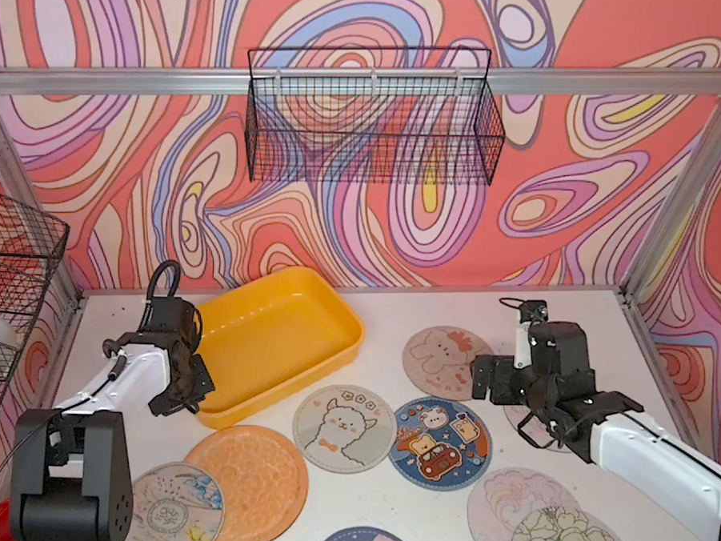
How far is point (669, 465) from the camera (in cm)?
54.2
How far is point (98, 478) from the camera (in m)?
0.520
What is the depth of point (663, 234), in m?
1.136
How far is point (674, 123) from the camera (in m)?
0.986
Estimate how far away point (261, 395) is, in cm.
98.3
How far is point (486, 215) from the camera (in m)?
1.134
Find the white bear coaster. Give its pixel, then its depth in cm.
(338, 428), 101.9 cm
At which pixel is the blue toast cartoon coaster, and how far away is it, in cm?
(438, 443), 100.2 cm
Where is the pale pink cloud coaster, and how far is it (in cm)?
(499, 498), 93.8 cm
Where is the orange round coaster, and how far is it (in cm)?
(262, 481), 95.0 cm
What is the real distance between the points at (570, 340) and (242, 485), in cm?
54.8
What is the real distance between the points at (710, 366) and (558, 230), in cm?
36.8
